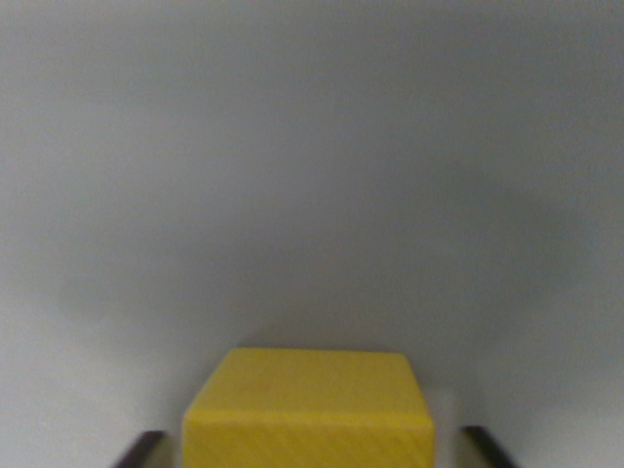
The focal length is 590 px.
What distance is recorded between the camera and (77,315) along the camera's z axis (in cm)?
14.5

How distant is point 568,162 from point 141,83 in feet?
0.326

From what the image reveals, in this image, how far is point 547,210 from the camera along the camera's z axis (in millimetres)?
138

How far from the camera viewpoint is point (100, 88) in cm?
13.9

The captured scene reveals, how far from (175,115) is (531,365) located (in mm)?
102

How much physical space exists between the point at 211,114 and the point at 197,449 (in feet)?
0.245

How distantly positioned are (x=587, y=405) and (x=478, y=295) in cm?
3.7

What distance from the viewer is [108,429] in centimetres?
14.8

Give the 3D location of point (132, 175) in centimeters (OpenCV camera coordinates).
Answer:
(-4.3, -1.5, 14.1)

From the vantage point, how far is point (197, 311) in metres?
0.144

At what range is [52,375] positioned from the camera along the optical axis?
0.483 ft

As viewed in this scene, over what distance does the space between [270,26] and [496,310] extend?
0.084 meters

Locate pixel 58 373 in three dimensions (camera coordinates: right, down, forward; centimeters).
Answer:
(-6.3, 3.3, 14.7)

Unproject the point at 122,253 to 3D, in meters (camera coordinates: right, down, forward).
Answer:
(-0.046, 0.003, 0.143)

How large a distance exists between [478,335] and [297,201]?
0.053 meters

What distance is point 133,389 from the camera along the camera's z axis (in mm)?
147

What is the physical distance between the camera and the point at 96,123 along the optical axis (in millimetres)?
140

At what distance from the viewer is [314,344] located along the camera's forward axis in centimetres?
14.4
